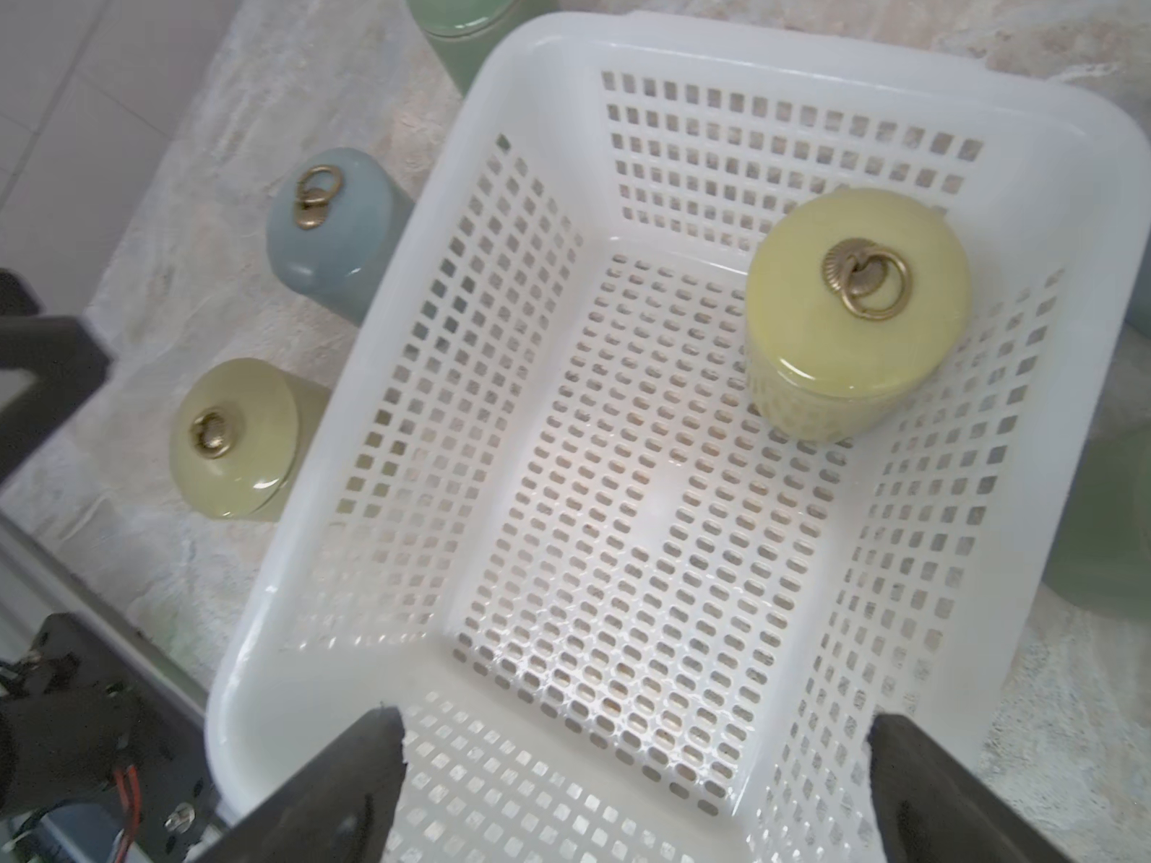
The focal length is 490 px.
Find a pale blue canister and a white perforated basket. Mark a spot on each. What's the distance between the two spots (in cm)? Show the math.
Pale blue canister: at (338, 214), depth ≈ 25.8 cm
White perforated basket: at (636, 596), depth ≈ 28.0 cm
Difference in the image plane ≈ 25.2 cm
Depth difference = 28.0 - 25.8 = 2.2 cm
Distance = sqrt(difference in the image plane^2 + depth difference^2) = sqrt(25.2^2 + 2.2^2) = 25.3 cm
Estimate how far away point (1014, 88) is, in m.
0.17
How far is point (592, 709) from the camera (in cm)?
27.5
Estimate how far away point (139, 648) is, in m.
0.36
